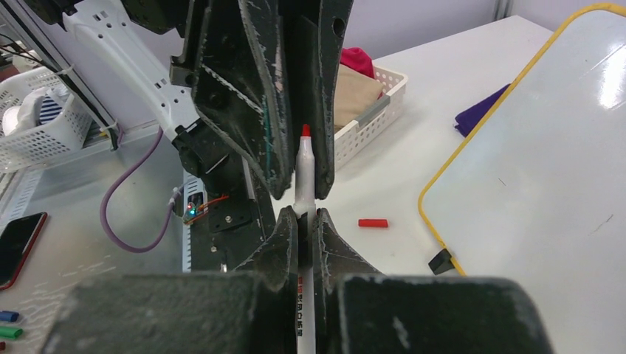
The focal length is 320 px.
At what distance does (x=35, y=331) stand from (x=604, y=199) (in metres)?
0.699

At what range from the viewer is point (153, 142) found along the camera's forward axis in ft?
2.358

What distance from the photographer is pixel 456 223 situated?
1.249 feet

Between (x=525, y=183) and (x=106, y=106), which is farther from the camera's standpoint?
(x=106, y=106)

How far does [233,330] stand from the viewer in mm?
31

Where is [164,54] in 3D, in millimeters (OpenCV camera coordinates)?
(-320, -270, 690)

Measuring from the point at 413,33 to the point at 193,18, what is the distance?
0.792 meters

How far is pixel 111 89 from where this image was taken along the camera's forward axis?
27.14 inches

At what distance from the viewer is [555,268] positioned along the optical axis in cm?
28.6

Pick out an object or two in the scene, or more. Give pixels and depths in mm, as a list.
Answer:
- white marker (304, 169): 131 mm

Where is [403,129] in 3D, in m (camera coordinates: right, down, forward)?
(0.171, -0.090, 0.592)

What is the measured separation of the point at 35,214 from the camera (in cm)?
61.9

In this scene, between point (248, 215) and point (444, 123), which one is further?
point (444, 123)

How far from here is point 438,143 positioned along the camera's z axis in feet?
1.803

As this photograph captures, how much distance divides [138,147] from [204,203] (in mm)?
284

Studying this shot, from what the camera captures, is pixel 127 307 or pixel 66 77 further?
pixel 66 77

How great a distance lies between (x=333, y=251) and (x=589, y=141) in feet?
0.996

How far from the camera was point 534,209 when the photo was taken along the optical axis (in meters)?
0.307
